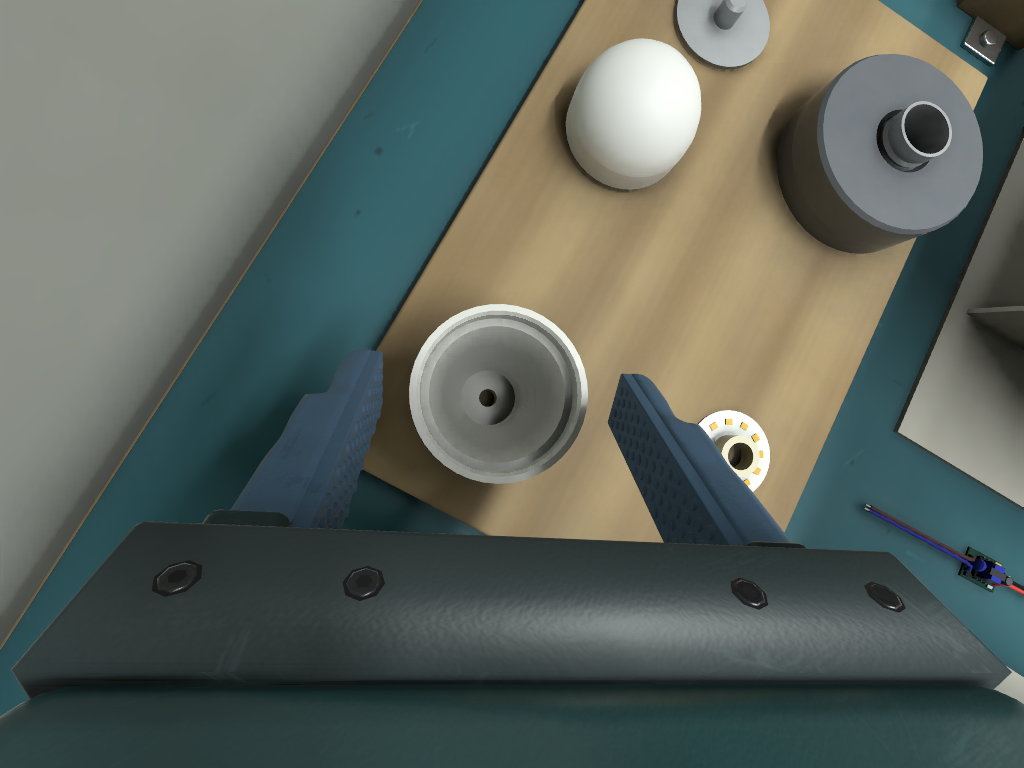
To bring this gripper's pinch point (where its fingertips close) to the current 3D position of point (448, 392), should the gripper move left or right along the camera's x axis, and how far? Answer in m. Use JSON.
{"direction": "left", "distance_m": 0.021}

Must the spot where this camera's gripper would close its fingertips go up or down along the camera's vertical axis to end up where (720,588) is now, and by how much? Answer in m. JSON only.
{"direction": "down", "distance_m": 0.026}

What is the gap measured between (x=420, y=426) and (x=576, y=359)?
0.187 feet

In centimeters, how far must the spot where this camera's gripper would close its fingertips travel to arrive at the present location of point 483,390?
6.2

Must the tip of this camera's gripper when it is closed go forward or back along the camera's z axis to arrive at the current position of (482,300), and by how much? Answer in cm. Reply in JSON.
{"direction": "forward", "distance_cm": 6.7}

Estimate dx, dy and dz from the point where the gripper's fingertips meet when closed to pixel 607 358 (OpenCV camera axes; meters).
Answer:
(0.050, -0.014, 0.073)

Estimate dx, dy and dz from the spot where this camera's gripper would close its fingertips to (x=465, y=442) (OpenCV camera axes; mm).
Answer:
(-14, 20, 15)

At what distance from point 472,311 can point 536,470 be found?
0.188 feet

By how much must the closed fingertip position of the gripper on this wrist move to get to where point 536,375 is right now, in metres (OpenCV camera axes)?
(0.013, -0.005, 0.027)

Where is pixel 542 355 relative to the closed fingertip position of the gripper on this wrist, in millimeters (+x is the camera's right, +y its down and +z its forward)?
(15, -12, 17)

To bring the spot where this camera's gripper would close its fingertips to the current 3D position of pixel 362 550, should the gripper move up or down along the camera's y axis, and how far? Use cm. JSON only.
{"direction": "down", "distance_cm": 2.0}

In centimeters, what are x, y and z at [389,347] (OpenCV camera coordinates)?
(-5.6, -1.7, 21.2)

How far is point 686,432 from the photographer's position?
0.122 meters

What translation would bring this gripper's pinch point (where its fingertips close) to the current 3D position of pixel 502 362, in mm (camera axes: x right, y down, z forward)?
(-1, -10, 35)

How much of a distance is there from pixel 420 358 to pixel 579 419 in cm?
5.7

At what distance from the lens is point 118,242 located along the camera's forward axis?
0.505 feet

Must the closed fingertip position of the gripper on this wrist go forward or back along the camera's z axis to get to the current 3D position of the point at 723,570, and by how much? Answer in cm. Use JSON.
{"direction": "back", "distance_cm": 8.7}

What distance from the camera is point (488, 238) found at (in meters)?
0.222

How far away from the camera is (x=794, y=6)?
0.830 feet

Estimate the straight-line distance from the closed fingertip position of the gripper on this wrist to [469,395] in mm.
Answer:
54
